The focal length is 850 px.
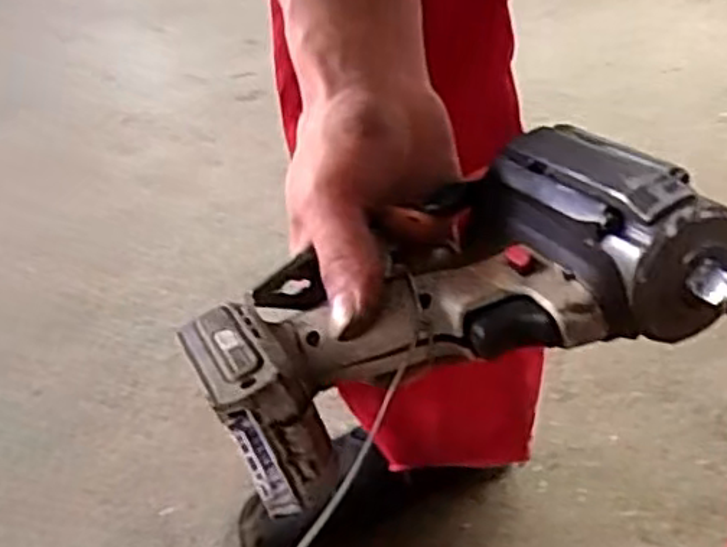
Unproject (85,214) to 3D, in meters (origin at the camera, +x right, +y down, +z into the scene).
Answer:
(-0.440, -0.094, 1.356)

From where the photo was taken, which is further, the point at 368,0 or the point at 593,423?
the point at 593,423

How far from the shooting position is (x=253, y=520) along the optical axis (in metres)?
0.671

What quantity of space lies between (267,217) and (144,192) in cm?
30.1

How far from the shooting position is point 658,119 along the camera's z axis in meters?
1.758

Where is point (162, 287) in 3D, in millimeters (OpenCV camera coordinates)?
(-269, 19, 1142)

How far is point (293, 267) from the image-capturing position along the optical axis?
1.186 feet

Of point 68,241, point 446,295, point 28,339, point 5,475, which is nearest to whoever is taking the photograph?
point 446,295

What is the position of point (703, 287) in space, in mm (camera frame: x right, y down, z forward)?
(121, 5, 302)

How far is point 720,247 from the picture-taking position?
0.305 meters

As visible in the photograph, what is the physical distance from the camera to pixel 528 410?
27.21 inches

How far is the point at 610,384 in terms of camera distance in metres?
0.876

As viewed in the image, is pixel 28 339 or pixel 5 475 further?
pixel 28 339

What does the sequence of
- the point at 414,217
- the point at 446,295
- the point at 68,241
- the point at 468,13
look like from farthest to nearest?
the point at 68,241
the point at 468,13
the point at 414,217
the point at 446,295

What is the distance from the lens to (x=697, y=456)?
76.8cm

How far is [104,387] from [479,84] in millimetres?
578

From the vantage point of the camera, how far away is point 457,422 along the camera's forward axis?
65.9cm

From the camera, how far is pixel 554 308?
0.312 metres

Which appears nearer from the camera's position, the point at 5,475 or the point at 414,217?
the point at 414,217

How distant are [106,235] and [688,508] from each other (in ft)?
3.025

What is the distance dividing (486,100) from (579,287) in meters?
0.271

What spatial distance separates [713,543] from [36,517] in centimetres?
57.1

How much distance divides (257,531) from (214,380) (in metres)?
0.397
